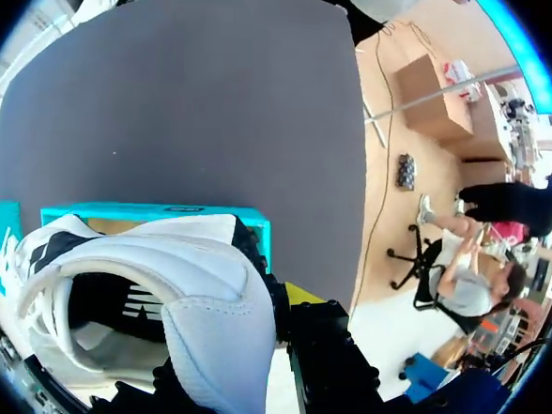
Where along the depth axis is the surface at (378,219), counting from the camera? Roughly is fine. 51 inches
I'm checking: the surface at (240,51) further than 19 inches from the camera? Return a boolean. False
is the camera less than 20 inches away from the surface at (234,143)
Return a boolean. True
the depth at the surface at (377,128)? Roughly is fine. 49 inches
